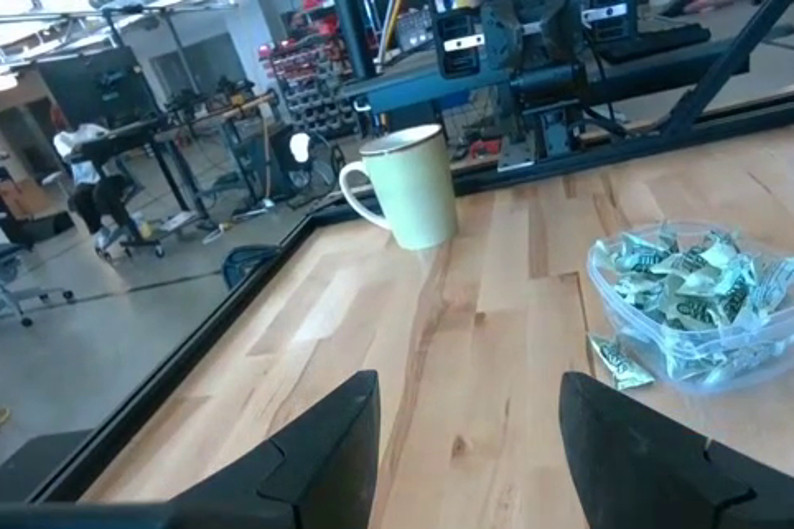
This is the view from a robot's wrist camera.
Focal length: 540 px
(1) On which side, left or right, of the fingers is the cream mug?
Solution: left
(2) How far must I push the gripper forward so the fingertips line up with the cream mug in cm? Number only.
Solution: 37.9
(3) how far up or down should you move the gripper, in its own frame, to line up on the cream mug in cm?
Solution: 0.8 up
